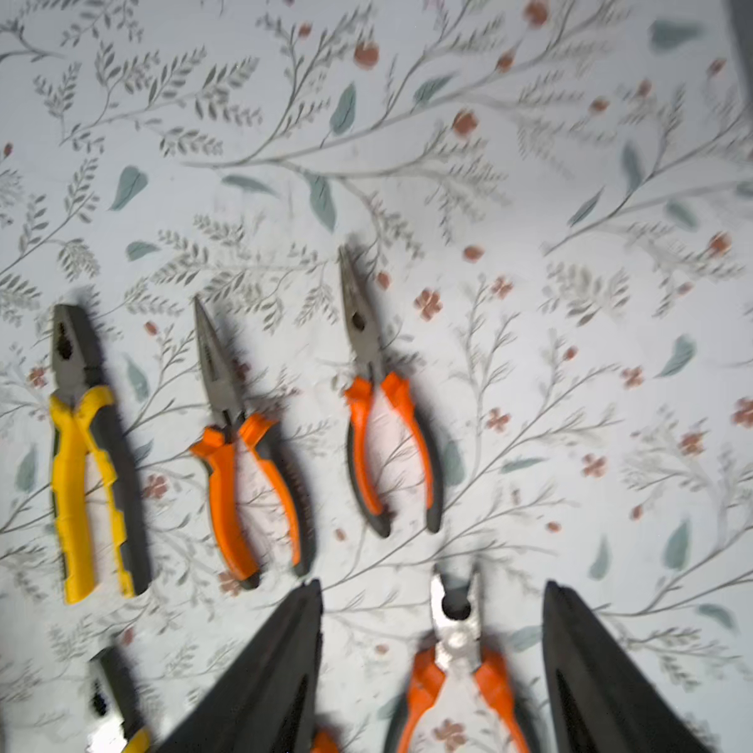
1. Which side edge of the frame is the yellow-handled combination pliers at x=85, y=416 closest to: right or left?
Left
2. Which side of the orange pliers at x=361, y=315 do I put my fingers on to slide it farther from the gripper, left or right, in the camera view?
Right
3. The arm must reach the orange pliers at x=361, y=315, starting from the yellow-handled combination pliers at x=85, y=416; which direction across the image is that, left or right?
Right
